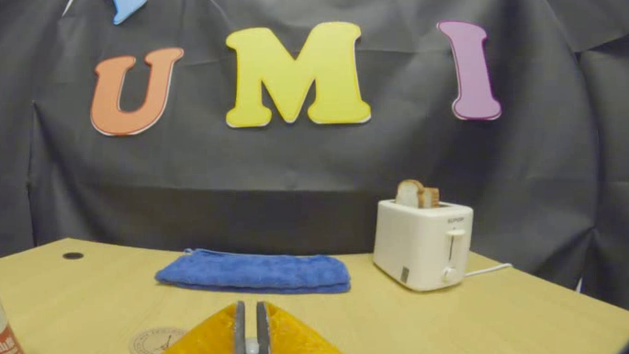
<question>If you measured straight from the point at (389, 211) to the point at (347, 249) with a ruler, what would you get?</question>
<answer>Approximately 18.2 centimeters.</answer>
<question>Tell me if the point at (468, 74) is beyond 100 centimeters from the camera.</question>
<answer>no</answer>
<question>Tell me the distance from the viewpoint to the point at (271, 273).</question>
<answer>Roughly 50.8 centimeters from the viewpoint.</answer>
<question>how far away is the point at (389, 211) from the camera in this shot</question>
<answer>Estimated at 59.6 centimeters.</answer>
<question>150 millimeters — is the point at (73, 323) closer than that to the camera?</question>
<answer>no</answer>
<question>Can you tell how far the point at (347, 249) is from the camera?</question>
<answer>Maybe 71.1 centimeters.</answer>
